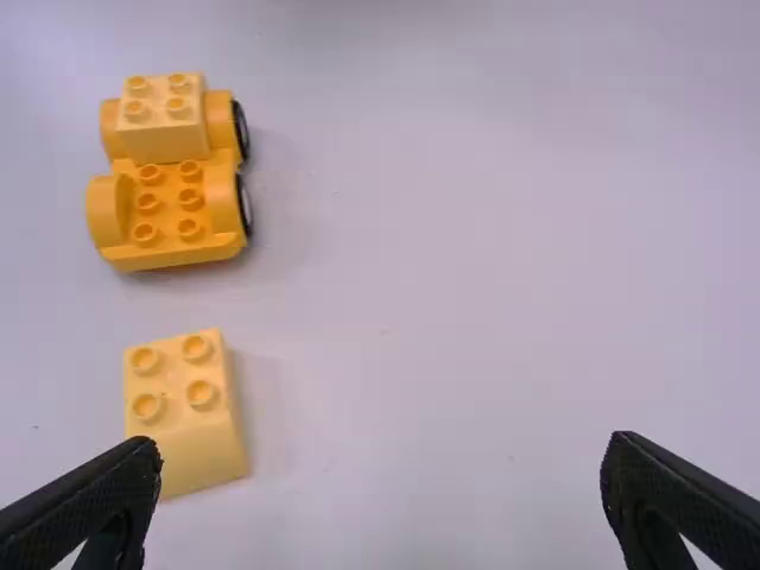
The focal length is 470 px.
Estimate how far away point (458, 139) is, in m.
0.246
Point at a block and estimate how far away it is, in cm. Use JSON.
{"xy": [184, 410], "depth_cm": 14.5}
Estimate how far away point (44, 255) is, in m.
0.196
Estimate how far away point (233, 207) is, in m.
0.181
